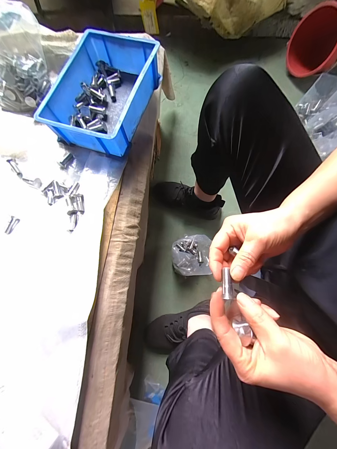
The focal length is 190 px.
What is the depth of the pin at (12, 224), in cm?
36.9
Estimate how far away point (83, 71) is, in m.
0.367
